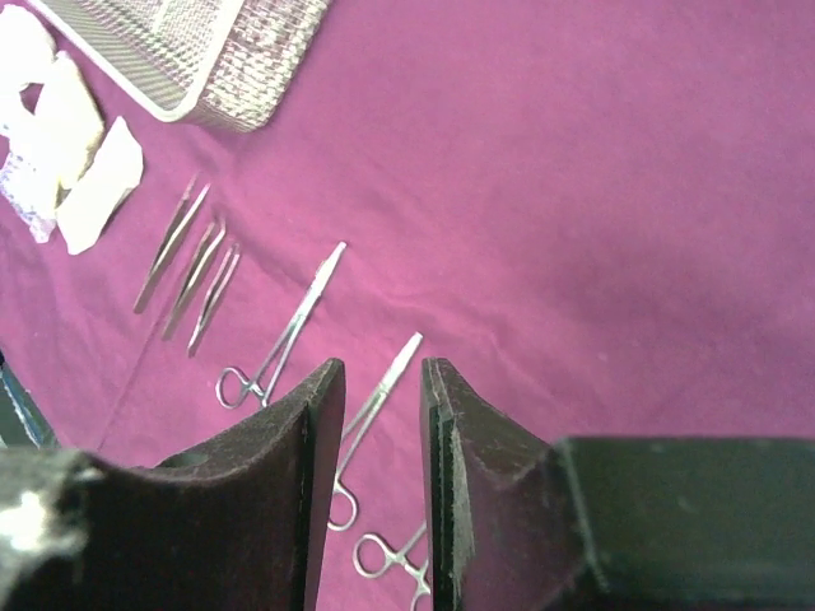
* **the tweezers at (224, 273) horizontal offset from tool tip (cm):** left: 12.4
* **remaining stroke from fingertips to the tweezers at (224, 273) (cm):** 17.5
